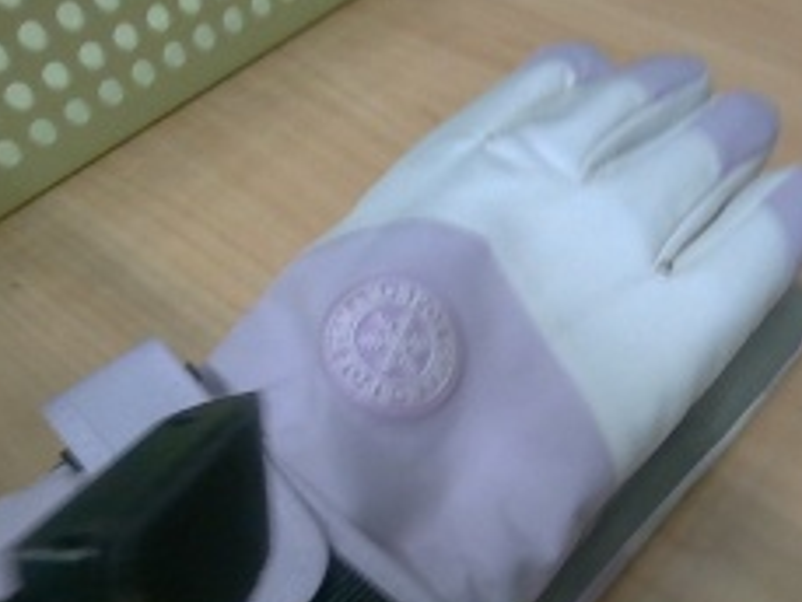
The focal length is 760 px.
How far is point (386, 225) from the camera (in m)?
0.172
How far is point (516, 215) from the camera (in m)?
0.173
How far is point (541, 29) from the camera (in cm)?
33.7
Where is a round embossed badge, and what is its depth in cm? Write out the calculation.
Pixel: (393, 344)
Opposite edges: (323, 357), (457, 334)
Size in pixels = sqrt((457 - 323)^2 + (357 - 334)^2) = 136 px
Physical size ≈ 2.7 cm
Depth = focal length * physical size / size in pixels = 760 * 2.7 / 136 = 15.1 cm
